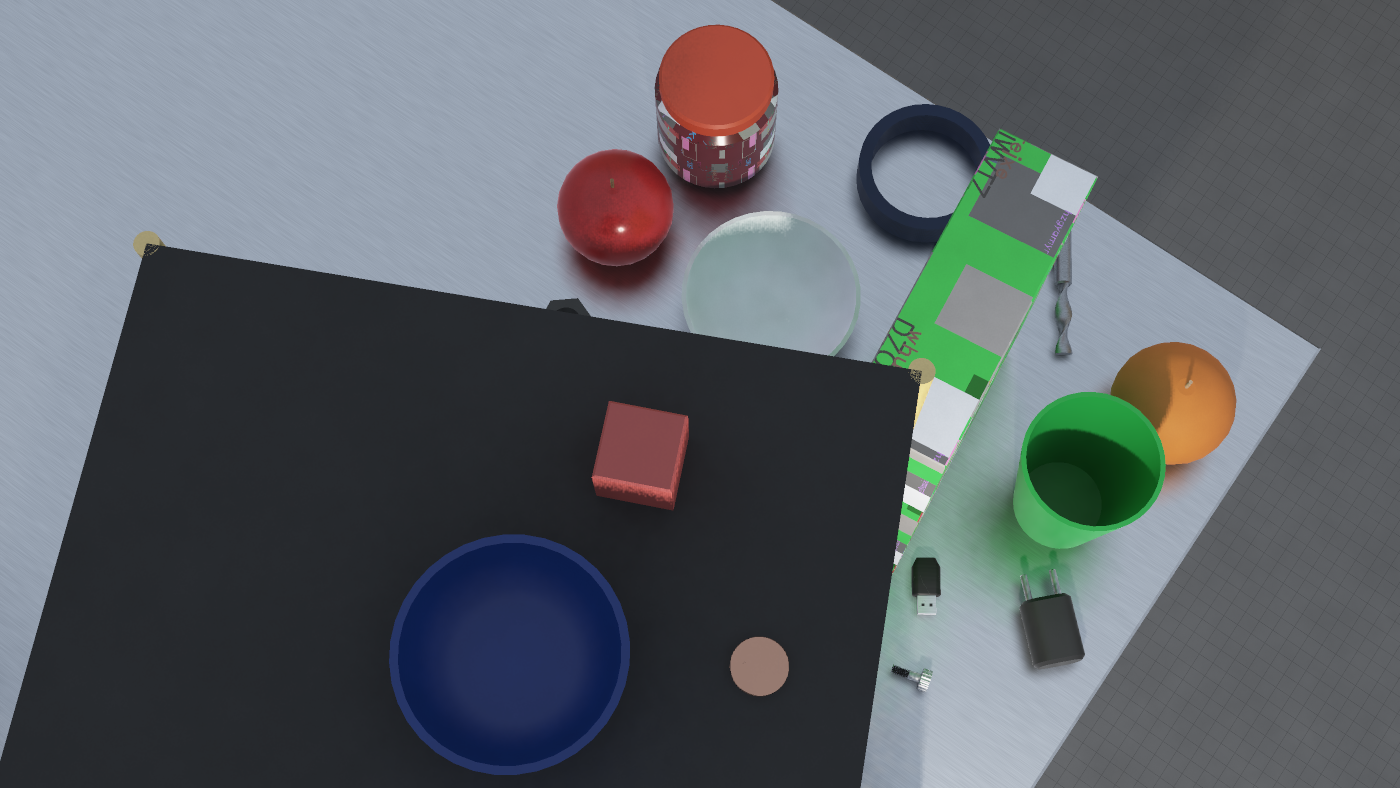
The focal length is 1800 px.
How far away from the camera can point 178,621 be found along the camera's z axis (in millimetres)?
650

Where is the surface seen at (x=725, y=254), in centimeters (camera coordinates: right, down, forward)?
(1.7, -9.4, 122.2)

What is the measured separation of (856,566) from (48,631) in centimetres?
29.2

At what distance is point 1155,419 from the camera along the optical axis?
1.13 m

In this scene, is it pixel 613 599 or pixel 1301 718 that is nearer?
pixel 613 599

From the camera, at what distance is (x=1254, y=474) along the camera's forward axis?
6.285ft

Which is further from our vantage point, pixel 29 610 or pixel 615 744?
pixel 29 610

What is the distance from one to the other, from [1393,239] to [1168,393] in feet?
3.27

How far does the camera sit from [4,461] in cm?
119.8

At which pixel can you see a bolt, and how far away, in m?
[915, 676], 1.143 m

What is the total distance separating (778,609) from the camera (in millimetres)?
650

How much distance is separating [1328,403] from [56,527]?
133.4 centimetres

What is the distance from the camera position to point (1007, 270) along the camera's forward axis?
0.92 metres

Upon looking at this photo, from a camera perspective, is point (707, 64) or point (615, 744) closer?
point (615, 744)

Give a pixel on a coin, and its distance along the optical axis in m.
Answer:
[759, 666], 0.642 m

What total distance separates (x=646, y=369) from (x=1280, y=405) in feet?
2.19

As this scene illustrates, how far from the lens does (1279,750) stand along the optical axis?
1.83 m

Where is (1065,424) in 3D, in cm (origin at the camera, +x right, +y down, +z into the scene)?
(22.9, 1.9, 112.8)

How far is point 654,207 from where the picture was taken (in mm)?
1182
